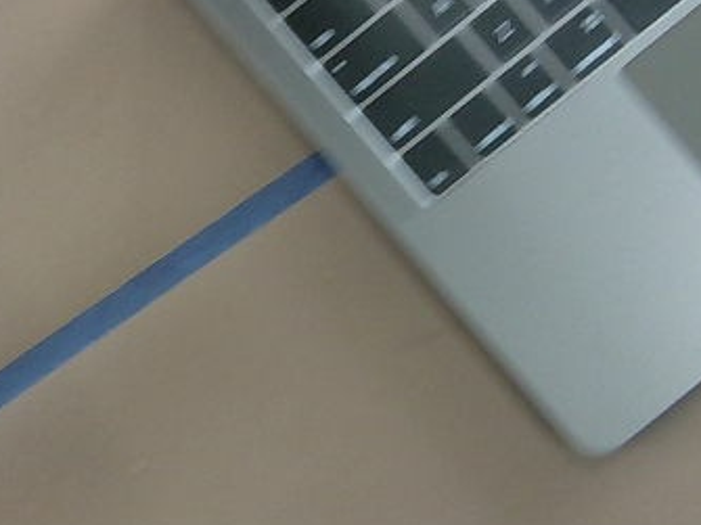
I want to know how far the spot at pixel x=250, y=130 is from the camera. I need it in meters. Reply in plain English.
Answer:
Along the camera's viewing axis, the spot at pixel x=250, y=130 is 0.309 metres out.
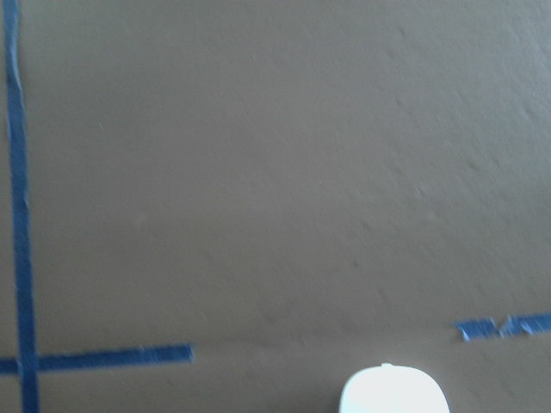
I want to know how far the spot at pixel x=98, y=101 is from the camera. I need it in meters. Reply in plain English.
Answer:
Along the camera's viewing axis, the spot at pixel x=98, y=101 is 0.228 metres out.
